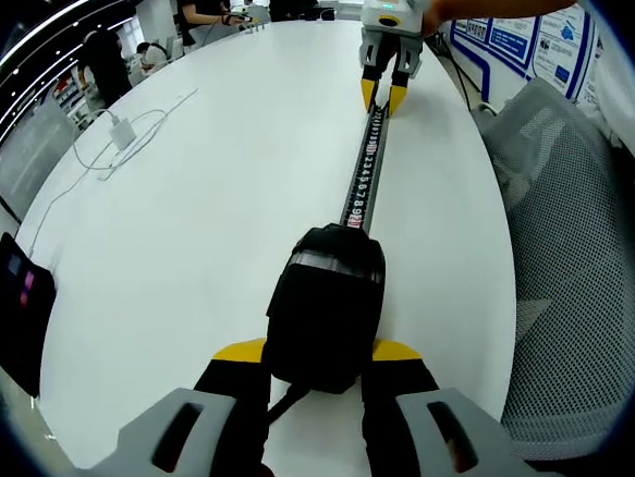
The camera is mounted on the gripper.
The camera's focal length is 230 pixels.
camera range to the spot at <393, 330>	15.2 centimeters
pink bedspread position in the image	not found
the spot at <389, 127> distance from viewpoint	27.3 centimeters
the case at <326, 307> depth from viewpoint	8.0 centimeters
